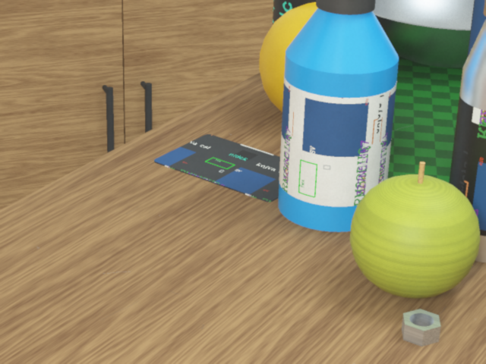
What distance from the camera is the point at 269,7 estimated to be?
1.753 metres

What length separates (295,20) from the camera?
696 millimetres

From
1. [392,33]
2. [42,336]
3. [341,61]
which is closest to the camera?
[42,336]

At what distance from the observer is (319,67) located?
563mm

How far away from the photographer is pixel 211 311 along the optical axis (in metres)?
0.525

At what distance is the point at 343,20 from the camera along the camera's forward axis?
0.563m

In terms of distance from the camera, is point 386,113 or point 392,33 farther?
point 392,33

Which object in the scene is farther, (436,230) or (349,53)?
(349,53)

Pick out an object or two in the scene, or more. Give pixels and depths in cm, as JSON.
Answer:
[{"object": "bottle", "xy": [336, 114], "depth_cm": 56.9}, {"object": "nut", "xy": [421, 327], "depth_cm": 50.2}]

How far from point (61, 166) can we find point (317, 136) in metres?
1.205

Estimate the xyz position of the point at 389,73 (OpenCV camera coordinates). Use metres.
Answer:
(0.074, -0.055, 0.572)

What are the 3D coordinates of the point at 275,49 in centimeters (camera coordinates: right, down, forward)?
(2.0, -8.2, 69.7)

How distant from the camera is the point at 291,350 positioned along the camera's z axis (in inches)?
19.60

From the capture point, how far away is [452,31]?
0.780 meters

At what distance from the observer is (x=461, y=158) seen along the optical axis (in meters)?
0.561

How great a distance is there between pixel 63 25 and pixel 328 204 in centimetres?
112.5

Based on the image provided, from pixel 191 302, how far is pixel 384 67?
15.3cm

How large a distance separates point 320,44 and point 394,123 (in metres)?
0.184
